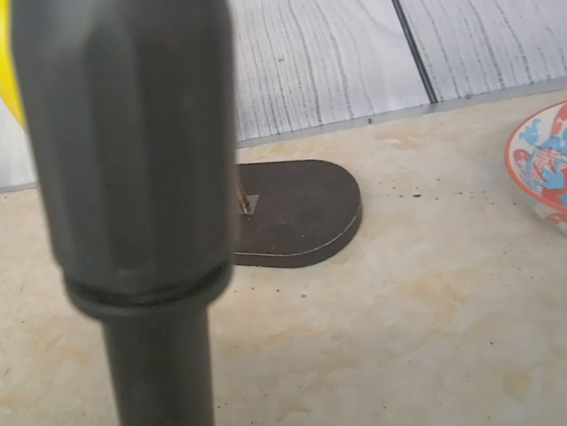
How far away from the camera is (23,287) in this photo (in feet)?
1.506

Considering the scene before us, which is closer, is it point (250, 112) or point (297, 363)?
point (297, 363)

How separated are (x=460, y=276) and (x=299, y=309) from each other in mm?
121

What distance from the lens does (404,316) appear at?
1.154ft

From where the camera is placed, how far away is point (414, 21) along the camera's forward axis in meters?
0.484

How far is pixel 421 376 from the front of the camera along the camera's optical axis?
12.61 inches

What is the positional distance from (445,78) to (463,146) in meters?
0.095

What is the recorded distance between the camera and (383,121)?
52.2cm

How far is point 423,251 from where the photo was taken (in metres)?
0.387

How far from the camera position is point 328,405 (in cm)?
31.6

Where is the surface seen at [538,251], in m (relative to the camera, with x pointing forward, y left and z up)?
(0.367, -0.177, -0.027)

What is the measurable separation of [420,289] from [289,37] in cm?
28.8

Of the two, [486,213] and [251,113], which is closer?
[486,213]

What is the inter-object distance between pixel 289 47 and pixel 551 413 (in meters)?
0.383

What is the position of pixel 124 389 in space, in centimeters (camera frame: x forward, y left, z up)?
(5.9, 2.3, -2.4)

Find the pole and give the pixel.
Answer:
(127, 80)

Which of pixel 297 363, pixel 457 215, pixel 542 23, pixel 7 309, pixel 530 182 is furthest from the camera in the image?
pixel 542 23

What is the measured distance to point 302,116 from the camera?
55.4cm
